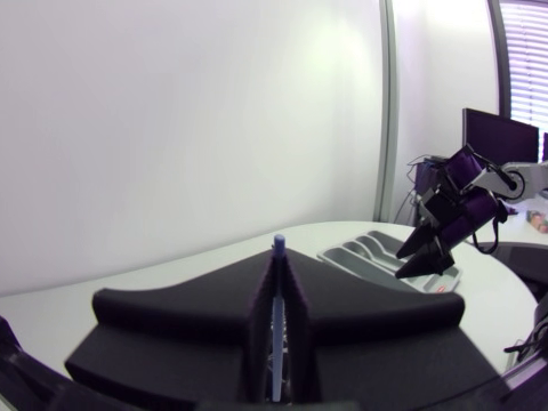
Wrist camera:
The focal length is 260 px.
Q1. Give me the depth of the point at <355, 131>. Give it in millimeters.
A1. 1189 mm

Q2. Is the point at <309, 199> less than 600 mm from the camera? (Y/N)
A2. N

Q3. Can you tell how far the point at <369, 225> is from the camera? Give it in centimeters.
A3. 103.4 cm

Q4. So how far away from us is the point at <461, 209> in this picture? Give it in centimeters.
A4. 31.7 cm

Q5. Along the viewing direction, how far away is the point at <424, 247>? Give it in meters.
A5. 0.342 m

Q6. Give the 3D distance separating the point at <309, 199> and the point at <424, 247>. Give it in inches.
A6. 30.4 in

